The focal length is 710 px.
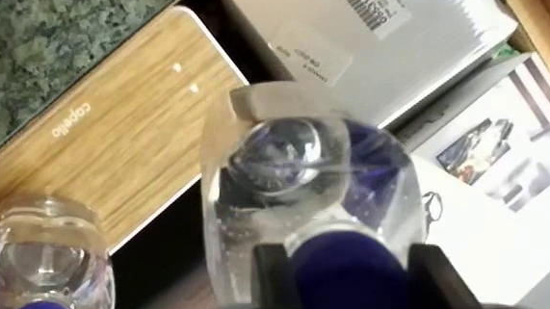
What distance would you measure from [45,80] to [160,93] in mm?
184

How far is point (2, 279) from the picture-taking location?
11.80 inches

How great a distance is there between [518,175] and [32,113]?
382 mm

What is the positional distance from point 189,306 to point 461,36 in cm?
25.4

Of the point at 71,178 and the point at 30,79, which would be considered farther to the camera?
the point at 30,79

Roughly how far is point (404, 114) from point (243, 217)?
290mm

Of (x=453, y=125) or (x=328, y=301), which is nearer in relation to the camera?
(x=328, y=301)

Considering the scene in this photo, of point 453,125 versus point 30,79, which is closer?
point 453,125

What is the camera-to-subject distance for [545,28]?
472 mm

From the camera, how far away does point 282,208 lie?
0.19 meters

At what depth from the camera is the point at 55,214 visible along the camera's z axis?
387mm

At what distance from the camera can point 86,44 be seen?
23.56 inches

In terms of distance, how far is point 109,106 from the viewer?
442 millimetres

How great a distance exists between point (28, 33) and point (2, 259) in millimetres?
322

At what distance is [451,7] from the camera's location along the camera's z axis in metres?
0.47

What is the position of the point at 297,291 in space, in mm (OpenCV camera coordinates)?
(5, 30, 155)

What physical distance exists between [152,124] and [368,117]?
137 millimetres

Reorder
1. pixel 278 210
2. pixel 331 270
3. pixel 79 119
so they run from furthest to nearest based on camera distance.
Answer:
pixel 79 119 > pixel 278 210 > pixel 331 270

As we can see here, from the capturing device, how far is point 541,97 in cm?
46.1

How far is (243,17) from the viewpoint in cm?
47.2

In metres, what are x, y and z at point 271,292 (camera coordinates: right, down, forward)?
(-0.001, 0.028, 0.143)

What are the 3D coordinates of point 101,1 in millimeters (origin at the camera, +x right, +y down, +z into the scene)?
(-146, -128, 601)

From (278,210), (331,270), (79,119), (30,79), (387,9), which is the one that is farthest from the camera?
(30,79)
